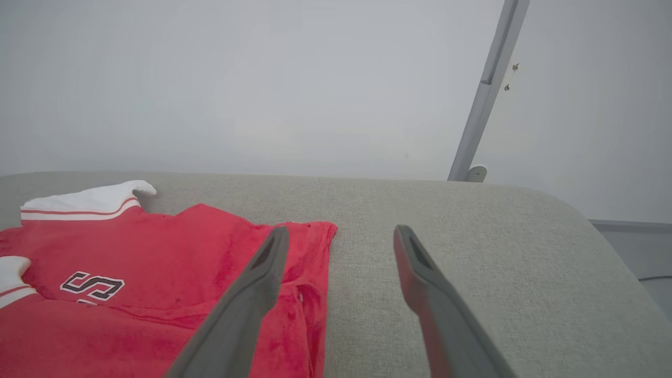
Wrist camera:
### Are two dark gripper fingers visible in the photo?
Yes, two are visible.

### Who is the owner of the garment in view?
The photo cannot show that.

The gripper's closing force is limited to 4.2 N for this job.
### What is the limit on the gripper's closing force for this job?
The closing force is limited to 4.2 N.

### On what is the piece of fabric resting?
The fabric is resting on a grey, textured surface.

### Depth to pixel (376,315), please. Give it in centimetres. Tell me briefly.
Estimated at 23.8 centimeters.

